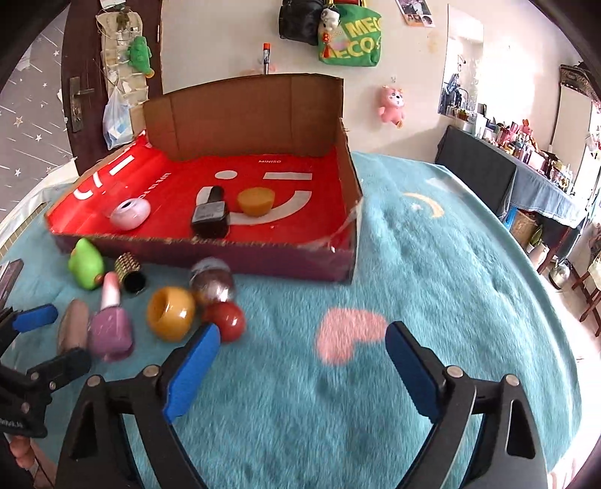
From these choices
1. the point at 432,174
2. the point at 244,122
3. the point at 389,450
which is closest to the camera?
the point at 389,450

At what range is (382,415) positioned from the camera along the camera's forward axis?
3.92 inches

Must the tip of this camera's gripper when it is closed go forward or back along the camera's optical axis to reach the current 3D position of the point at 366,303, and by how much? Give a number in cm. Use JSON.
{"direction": "forward", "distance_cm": 2.7}

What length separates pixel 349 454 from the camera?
0.084 meters

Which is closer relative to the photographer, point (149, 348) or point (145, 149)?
point (149, 348)

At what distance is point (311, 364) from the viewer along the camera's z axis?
0.407 feet

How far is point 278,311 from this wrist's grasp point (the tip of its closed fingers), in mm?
27

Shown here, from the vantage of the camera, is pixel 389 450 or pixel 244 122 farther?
pixel 244 122

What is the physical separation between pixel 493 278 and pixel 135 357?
31.5cm

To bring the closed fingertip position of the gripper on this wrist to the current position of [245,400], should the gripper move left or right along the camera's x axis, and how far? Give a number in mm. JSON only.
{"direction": "left", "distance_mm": 31}

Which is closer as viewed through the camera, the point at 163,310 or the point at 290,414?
the point at 290,414

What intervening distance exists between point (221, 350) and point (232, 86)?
0.355 metres

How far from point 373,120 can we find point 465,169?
60.9 cm

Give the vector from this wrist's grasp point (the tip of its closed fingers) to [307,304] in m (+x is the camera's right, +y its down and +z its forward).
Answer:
(0.003, -0.007, 0.025)

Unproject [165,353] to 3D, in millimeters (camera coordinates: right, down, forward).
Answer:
(-88, 59, 121)

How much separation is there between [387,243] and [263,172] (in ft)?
0.657

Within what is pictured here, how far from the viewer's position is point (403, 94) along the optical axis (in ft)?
3.300

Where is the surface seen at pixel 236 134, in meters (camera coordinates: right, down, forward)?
(-0.106, -0.207, 0.327)

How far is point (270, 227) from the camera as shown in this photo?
21.1 centimetres

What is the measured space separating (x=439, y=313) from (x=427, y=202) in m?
0.186

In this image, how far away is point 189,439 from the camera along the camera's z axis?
0.279ft

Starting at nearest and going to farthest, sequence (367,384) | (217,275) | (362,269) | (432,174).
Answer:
1. (367,384)
2. (217,275)
3. (362,269)
4. (432,174)

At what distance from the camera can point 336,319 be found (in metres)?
0.146

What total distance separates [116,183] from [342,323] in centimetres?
37.3

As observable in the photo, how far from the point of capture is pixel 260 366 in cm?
12.2

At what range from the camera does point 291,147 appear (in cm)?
33.6

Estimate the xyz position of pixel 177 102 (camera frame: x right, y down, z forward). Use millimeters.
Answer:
(-211, -269, 281)
